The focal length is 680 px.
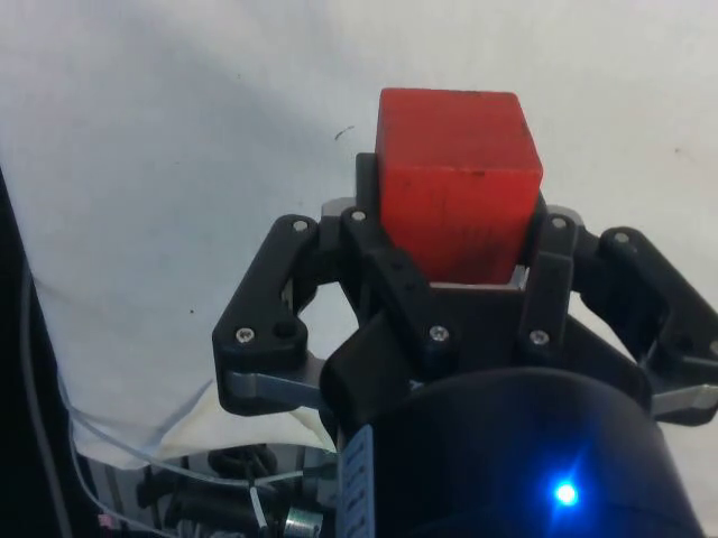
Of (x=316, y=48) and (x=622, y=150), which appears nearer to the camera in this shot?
(x=316, y=48)

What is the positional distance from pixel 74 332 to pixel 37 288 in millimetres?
53

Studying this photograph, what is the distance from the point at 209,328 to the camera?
58.3cm

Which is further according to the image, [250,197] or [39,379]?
[39,379]

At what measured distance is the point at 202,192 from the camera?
48.9cm

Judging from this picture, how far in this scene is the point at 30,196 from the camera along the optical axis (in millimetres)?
495

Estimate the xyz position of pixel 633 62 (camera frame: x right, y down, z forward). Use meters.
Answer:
(0.167, -0.134, 0.422)

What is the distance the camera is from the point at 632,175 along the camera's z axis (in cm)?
47.6

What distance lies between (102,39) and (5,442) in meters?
0.575

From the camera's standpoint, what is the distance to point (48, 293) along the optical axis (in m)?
0.559

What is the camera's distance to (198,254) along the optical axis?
20.81 inches

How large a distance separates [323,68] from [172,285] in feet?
0.737

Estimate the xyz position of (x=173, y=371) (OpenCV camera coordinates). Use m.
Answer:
(-0.170, 0.082, 0.621)

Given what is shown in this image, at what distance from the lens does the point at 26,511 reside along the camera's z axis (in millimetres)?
845

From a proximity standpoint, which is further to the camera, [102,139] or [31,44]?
[102,139]

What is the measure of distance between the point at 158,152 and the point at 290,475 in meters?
0.364

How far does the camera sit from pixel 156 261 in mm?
534
